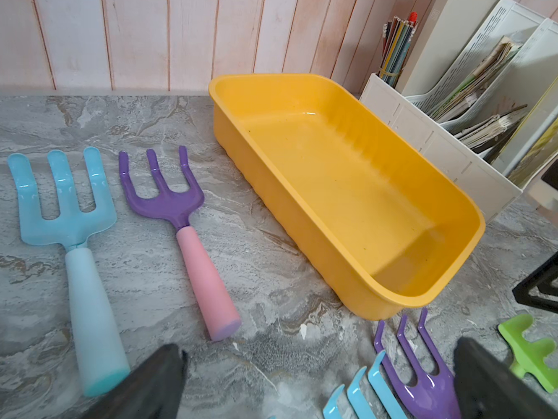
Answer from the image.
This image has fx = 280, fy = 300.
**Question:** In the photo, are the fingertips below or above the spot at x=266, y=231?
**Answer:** The fingertips appear below the spot at x=266, y=231 in the photo.

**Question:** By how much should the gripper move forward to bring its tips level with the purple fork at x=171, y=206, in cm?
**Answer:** Roughly 19.0 centimeters.

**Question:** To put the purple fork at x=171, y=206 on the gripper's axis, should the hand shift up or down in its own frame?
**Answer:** You'd move down.

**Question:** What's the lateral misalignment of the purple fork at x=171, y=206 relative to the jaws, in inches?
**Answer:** For the purple fork at x=171, y=206: 5.9 inches left.

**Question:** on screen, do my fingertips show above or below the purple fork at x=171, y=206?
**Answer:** The fingertips appear below the purple fork at x=171, y=206 in the 2D image.

